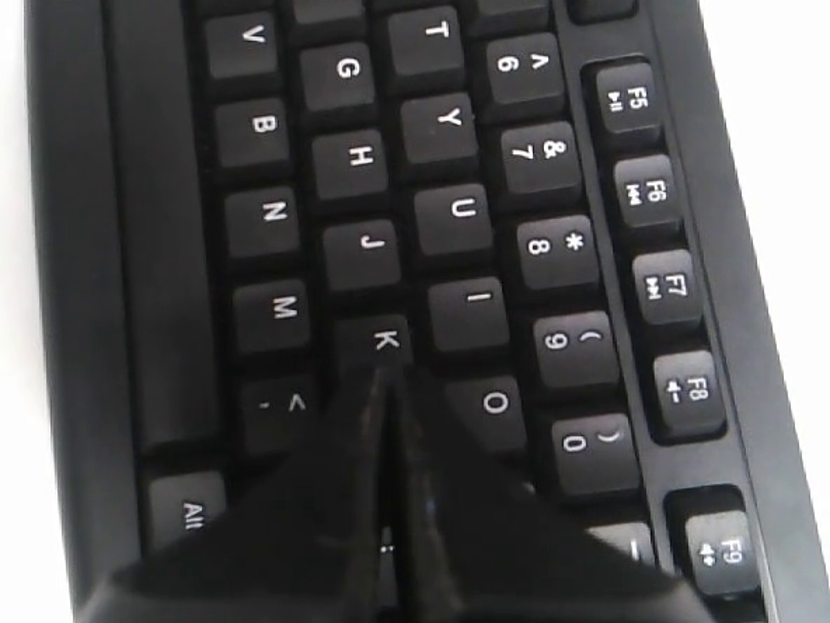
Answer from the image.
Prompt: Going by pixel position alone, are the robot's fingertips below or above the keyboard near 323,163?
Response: below

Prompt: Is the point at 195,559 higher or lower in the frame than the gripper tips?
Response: lower

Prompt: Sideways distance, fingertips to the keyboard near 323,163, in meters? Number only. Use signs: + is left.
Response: +0.013

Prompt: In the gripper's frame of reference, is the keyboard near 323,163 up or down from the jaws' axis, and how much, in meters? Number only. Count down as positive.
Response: -0.042

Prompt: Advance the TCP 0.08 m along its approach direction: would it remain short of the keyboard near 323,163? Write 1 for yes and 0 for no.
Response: 0

